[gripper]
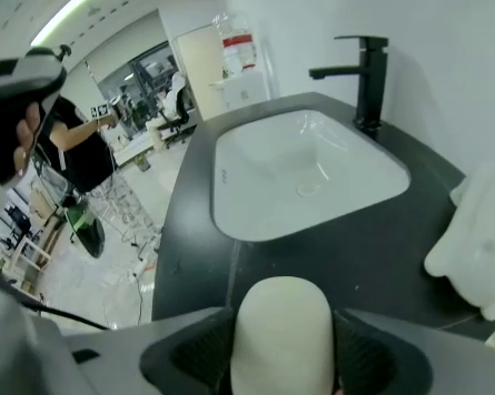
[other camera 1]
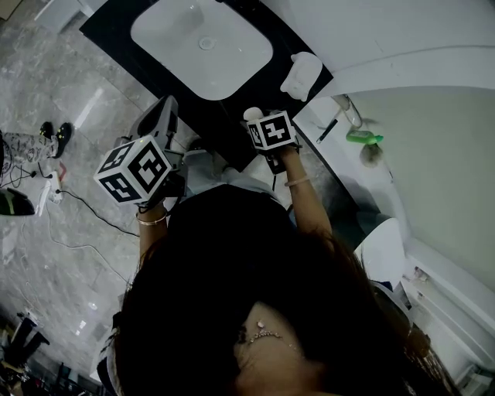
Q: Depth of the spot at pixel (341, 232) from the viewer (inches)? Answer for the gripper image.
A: 5.9
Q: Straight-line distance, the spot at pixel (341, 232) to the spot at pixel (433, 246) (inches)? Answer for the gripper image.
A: 4.0
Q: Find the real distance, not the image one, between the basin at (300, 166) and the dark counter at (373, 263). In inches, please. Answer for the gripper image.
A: 15.0
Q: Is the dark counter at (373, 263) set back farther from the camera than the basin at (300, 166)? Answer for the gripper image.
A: no
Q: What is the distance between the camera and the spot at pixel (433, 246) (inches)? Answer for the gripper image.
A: 3.9
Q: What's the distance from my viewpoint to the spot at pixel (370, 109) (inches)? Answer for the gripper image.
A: 10.7
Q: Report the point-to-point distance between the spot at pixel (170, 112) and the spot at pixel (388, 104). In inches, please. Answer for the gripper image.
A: 132.3
